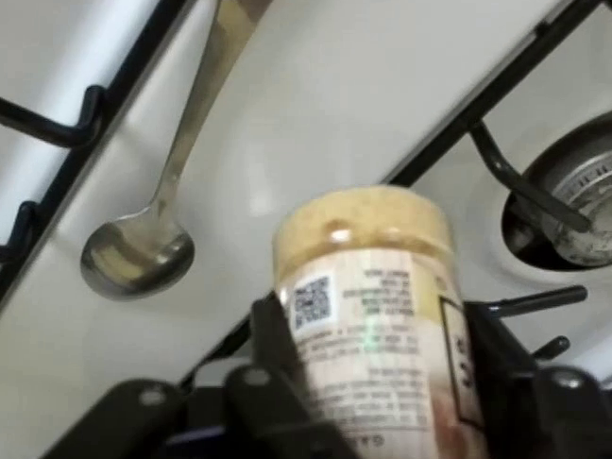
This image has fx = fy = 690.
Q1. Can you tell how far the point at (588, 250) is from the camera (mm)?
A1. 321 mm

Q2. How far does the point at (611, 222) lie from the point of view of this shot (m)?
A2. 0.315 m

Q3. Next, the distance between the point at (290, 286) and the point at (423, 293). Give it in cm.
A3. 3.0 cm

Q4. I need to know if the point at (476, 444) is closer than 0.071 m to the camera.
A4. no

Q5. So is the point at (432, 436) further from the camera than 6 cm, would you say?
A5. yes

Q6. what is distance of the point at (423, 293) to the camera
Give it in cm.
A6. 14.8 cm

